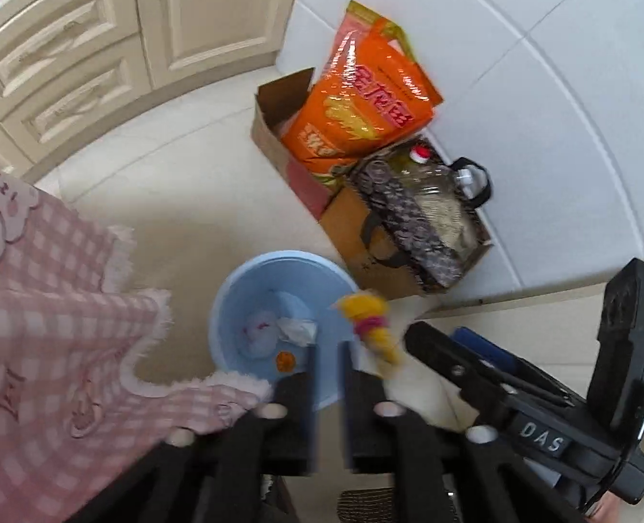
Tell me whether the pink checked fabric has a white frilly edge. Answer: Yes, it has a white frilly edge.
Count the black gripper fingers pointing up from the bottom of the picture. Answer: There are two black gripper fingers.
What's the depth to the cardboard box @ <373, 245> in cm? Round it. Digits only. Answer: 50
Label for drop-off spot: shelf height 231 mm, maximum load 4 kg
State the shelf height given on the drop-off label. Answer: 231 mm
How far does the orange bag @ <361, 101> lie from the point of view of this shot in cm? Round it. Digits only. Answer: 54
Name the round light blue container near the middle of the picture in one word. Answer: Bucket
